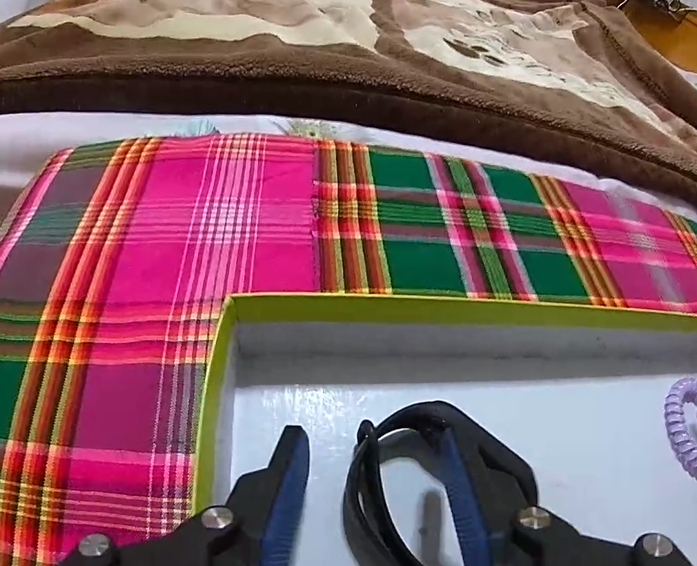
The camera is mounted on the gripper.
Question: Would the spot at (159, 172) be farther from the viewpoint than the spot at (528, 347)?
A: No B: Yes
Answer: B: Yes

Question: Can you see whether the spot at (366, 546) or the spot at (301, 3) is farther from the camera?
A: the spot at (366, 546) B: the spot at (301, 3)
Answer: B: the spot at (301, 3)

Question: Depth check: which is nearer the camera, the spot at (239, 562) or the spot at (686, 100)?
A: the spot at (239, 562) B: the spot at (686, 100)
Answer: A: the spot at (239, 562)

